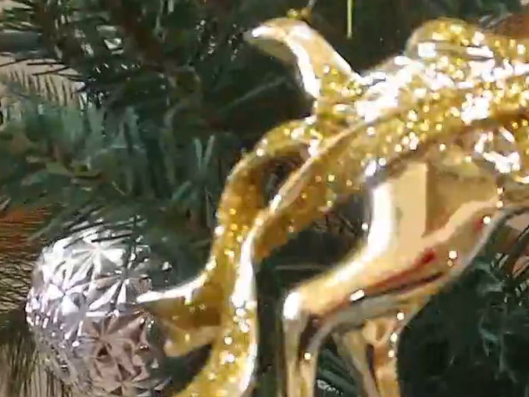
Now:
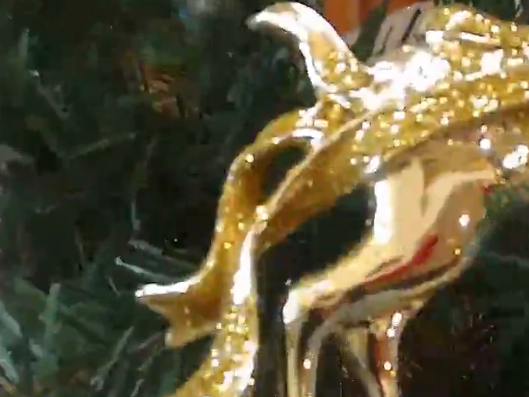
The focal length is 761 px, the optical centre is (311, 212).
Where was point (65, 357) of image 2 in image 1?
out of view
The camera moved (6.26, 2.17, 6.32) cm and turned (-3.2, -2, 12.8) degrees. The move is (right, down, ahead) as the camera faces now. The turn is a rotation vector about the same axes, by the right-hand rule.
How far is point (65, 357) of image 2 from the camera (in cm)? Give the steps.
Match in image 1: out of view, so can't triangulate
Depth by eye ≈ 15.2 cm
